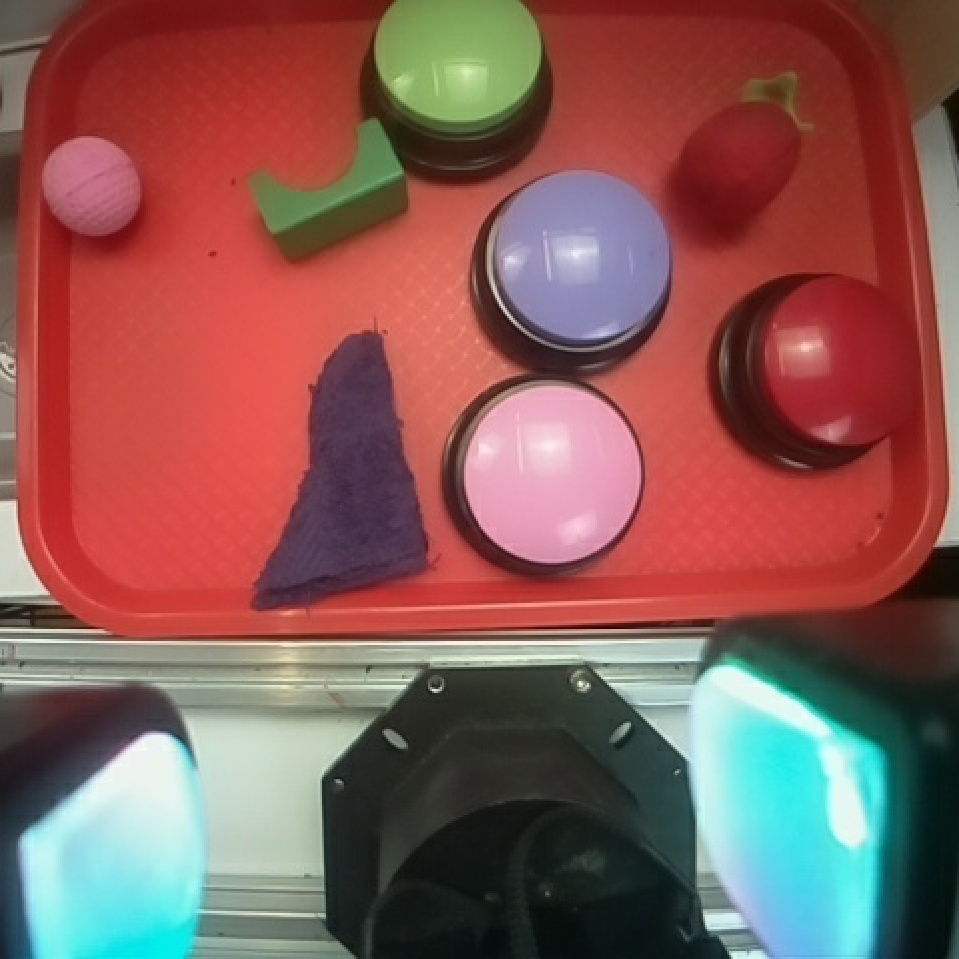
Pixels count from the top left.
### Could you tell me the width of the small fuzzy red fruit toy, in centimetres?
5.6

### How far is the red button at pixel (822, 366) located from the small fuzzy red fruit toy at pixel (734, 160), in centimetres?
9.0

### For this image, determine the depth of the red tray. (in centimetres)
29.5

